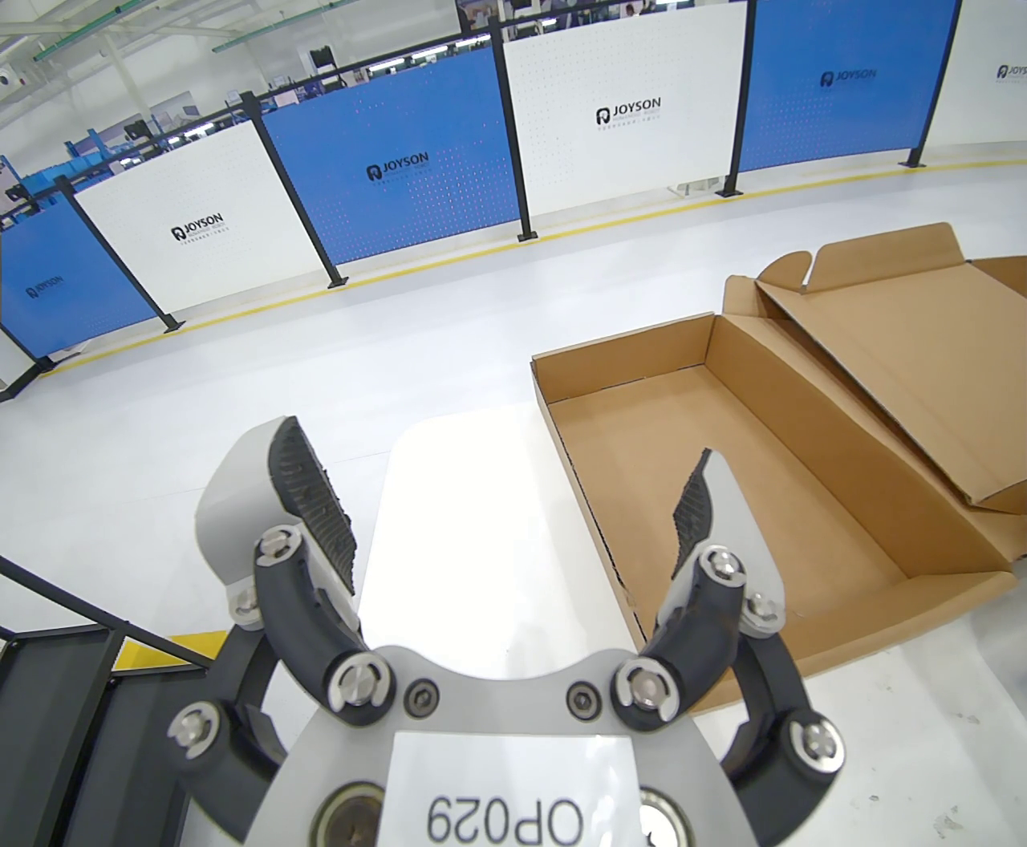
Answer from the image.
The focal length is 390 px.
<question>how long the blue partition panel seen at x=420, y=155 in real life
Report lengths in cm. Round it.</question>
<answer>131 cm</answer>
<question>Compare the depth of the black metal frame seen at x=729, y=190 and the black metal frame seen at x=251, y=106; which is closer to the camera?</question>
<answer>the black metal frame seen at x=251, y=106</answer>
